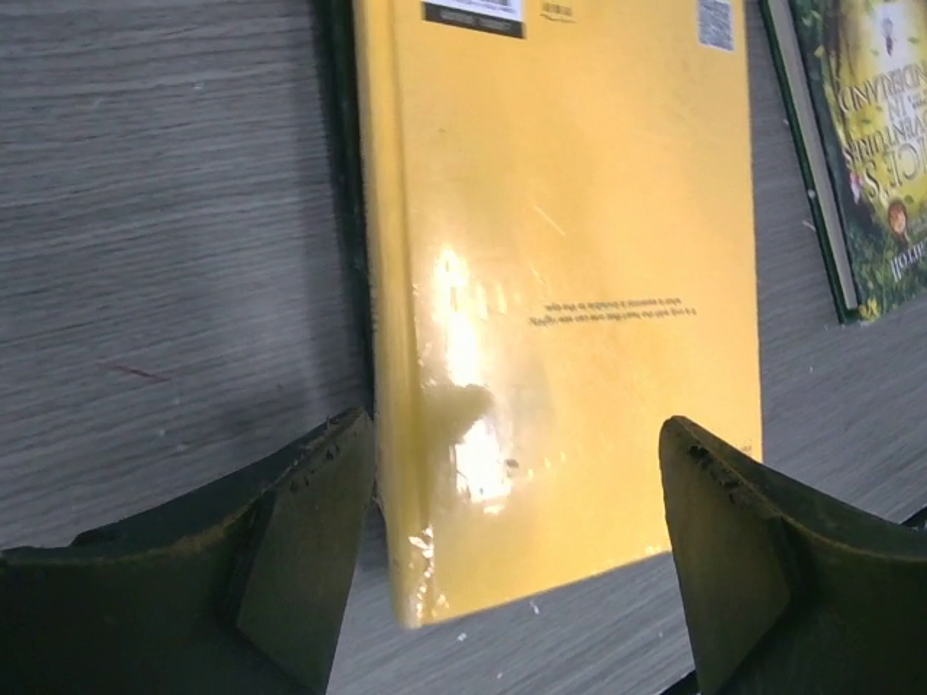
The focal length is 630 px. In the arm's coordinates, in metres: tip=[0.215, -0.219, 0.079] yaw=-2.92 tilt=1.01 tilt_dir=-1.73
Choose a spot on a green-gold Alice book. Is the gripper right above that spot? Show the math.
Green-gold Alice book: pixel (871, 54)
Spot straight below the gripper: (455, 417)
Offset right in the image ≈ 0.222 m
Offset up in the image ≈ 0.166 m
Image right, in the arm's axes = (cos(yaw), sin(yaw)) = (cos(-2.92), sin(-2.92)) = (-0.976, -0.220)
Image up, in the arm's axes = (-sin(yaw), cos(yaw)) = (0.220, -0.976)
Move = offset right × image right + offset up × image up = 0.222 × (-0.976, -0.220) + 0.166 × (0.220, -0.976) = (-0.180, -0.211) m
Goal = tip + move = (0.215, -0.219) + (-0.180, -0.211) = (0.035, -0.430) m
Distance to move = √((-0.180)² + (-0.211)²) = 0.277 m
Lined up (within 0.02 m)? 0.277 ≥ 0.02, so no
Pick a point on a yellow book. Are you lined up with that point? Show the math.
Yellow book: pixel (556, 112)
Spot straight below the gripper: (455, 417)
Offset right in the image ≈ 0.031 m
Offset up in the image ≈ 0.093 m
Image right, in the arm's axes = (cos(yaw), sin(yaw)) = (cos(-2.92), sin(-2.92)) = (-0.976, -0.220)
Image up, in the arm's axes = (-sin(yaw), cos(yaw)) = (0.220, -0.976)
Move = offset right × image right + offset up × image up = 0.031 × (-0.976, -0.220) + 0.093 × (0.220, -0.976) = (-0.010, -0.098) m
Goal = tip + move = (0.215, -0.219) + (-0.010, -0.098) = (0.205, -0.317) m
Distance to move = √((-0.010)² + (-0.098)²) = 0.099 m
Lined up (within 0.02 m)? 0.099 ≥ 0.02, so no
